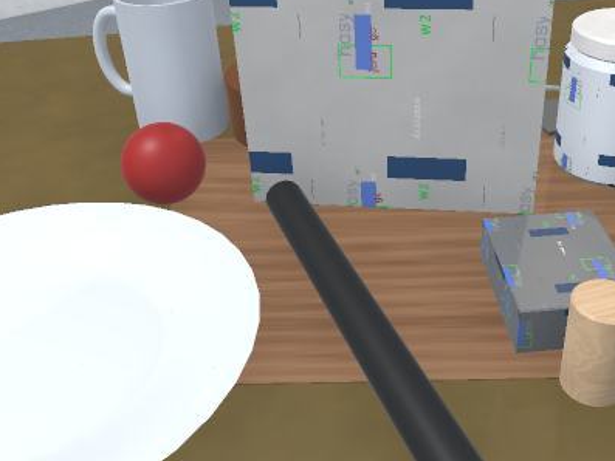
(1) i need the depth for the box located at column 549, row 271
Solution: 39.5 centimetres
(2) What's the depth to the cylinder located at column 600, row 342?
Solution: 33.2 centimetres
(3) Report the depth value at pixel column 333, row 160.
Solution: 49.7 centimetres
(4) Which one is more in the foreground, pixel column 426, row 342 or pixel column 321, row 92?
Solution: pixel column 426, row 342
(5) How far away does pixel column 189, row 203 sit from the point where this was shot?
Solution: 53.4 centimetres
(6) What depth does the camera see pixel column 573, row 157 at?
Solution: 51.1 centimetres
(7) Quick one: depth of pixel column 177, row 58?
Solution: 56.6 centimetres
